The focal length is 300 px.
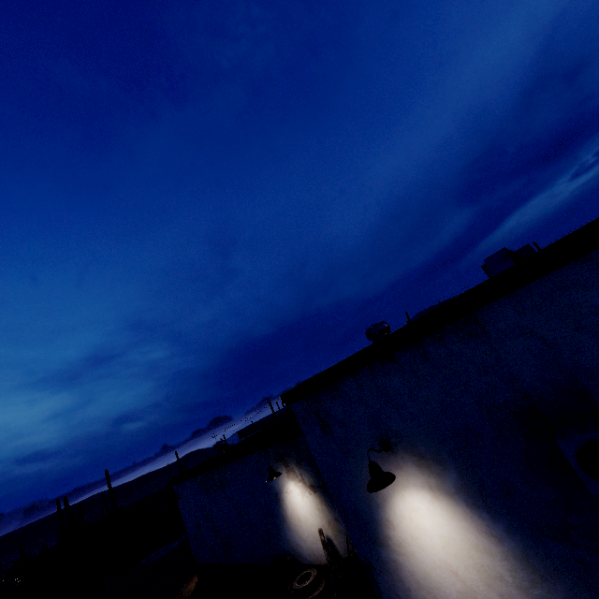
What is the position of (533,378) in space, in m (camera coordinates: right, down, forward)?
(2.69, 0.91, 3.43)

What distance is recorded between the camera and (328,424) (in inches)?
213

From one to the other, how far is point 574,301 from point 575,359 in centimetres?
62

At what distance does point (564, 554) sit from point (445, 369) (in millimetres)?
2282

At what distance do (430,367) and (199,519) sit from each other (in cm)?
1260

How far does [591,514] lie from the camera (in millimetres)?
3199

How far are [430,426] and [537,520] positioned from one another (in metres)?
1.43

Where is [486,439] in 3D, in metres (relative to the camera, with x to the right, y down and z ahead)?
(2.36, 1.77, 3.79)

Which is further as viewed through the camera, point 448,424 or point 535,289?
point 448,424

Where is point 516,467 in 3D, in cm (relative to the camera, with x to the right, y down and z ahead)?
(261, 202, 361)

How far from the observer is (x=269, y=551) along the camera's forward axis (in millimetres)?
9336

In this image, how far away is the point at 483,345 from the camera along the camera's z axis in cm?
373

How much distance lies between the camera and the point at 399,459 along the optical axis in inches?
180

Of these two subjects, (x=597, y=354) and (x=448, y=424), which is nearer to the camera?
(x=597, y=354)

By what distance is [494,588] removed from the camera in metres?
3.86

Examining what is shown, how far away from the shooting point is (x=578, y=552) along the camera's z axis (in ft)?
10.8

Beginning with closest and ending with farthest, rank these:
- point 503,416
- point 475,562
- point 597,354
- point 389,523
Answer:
point 597,354
point 503,416
point 475,562
point 389,523

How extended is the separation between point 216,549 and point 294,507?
5.54 m

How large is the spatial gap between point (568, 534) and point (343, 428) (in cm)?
294

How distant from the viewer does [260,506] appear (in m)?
9.44

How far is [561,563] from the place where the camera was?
11.2ft

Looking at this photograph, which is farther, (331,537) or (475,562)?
(331,537)

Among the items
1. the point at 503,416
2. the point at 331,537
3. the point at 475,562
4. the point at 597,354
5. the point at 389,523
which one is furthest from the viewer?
the point at 331,537
